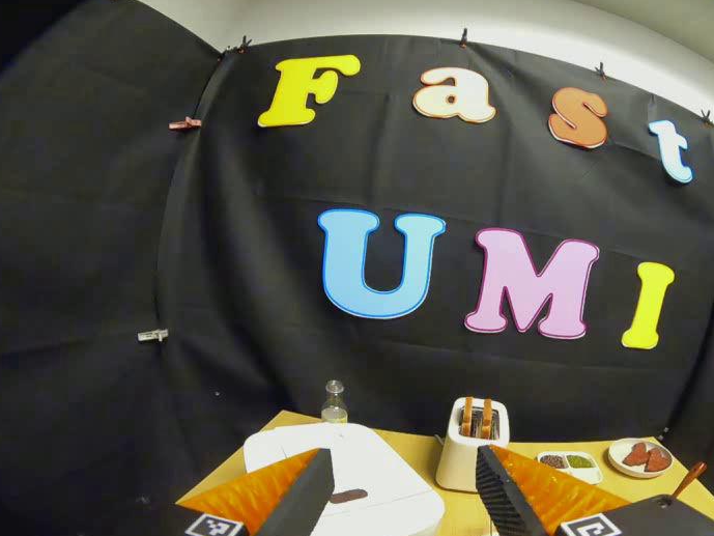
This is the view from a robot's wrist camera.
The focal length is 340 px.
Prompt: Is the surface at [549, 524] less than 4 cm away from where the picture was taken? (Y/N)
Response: N

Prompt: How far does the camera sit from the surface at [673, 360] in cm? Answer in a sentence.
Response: The surface at [673, 360] has a depth from the camera of 63.3 cm.

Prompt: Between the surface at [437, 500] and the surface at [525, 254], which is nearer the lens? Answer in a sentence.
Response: In this photo, of the surface at [525, 254] and the surface at [437, 500], the one closer to the camera is the surface at [437, 500].

